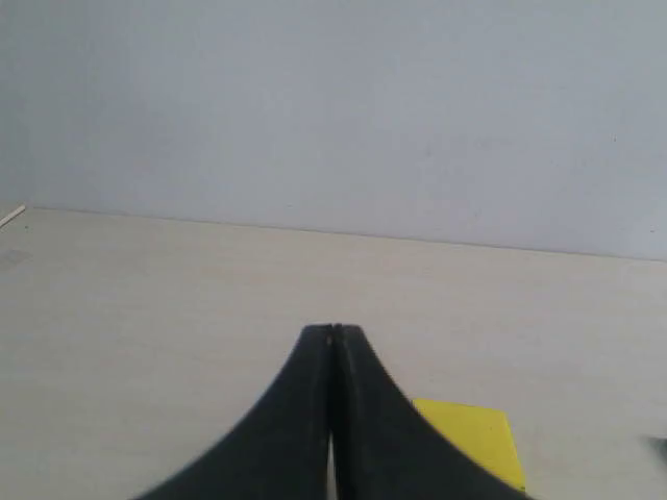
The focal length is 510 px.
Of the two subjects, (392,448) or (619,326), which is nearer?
(392,448)

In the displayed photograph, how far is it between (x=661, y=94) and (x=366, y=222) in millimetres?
390

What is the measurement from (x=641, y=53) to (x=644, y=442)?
43.7 cm

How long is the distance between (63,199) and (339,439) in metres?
0.71

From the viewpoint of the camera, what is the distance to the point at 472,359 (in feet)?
1.55

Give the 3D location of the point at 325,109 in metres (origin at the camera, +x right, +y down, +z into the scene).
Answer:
(-0.007, -0.146, 0.639)

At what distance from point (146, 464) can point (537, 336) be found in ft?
1.22

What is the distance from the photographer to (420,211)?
2.306 ft

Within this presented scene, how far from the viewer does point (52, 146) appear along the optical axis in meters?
0.67

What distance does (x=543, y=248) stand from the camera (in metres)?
0.73

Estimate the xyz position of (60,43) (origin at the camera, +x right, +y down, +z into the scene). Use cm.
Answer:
(-31.6, -21.5, 60.6)

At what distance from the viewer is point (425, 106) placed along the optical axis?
2.083 feet

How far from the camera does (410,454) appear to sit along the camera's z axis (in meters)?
0.07

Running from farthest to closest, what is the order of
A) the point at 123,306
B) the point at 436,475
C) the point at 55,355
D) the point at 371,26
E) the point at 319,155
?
the point at 319,155, the point at 371,26, the point at 123,306, the point at 55,355, the point at 436,475

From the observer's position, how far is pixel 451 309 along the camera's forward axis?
549 millimetres

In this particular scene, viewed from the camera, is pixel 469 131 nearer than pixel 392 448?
No

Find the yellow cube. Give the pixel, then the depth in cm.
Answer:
(475, 436), 30.7 cm

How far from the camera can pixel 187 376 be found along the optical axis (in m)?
0.43
